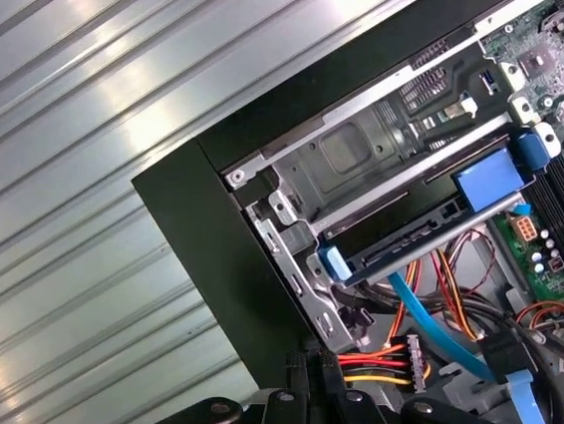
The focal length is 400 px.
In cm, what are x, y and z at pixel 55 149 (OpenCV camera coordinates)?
(-20.8, -5.7, 36.4)

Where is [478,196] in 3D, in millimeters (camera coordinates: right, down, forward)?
(94, -8, 186)

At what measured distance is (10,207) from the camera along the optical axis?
370 mm

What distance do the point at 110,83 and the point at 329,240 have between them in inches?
10.69

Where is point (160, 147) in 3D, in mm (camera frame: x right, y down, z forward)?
(-109, -58, 358)

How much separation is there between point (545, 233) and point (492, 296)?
0.230 feet

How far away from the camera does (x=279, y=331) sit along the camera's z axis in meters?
0.181

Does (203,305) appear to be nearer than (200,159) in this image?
No

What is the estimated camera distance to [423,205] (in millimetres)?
192

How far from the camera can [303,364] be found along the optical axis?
13.5 centimetres

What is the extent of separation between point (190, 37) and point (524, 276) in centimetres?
36.0

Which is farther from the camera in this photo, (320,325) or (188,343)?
(188,343)

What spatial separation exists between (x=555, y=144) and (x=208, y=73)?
272 mm

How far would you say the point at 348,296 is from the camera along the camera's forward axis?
0.944 feet

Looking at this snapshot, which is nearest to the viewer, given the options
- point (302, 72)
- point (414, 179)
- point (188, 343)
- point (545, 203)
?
point (302, 72)

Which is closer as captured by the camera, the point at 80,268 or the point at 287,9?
the point at 287,9

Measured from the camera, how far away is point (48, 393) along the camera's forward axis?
1.246ft

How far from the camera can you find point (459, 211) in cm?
19.0

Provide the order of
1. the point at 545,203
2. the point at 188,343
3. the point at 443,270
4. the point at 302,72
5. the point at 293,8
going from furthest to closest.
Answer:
the point at 188,343 > the point at 293,8 > the point at 545,203 > the point at 443,270 > the point at 302,72

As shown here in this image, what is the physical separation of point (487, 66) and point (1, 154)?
0.401 meters

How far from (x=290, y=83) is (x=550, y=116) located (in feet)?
0.804

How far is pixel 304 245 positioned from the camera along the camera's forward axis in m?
0.198

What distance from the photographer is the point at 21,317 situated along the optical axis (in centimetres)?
37.6
